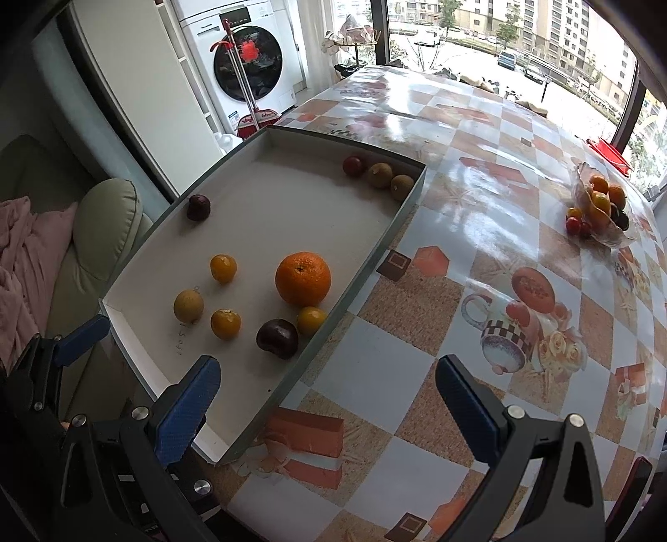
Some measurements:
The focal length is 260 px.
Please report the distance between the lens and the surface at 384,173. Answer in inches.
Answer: I'd say 8.8 in.
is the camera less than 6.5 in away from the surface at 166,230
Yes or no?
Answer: no
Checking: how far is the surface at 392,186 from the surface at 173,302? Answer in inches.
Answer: 9.2 in
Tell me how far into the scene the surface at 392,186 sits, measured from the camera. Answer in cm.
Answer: Close to 22.3 cm.
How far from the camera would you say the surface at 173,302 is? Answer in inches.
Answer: 8.2 in or so.
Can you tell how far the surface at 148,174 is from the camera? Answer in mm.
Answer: About 709 mm.
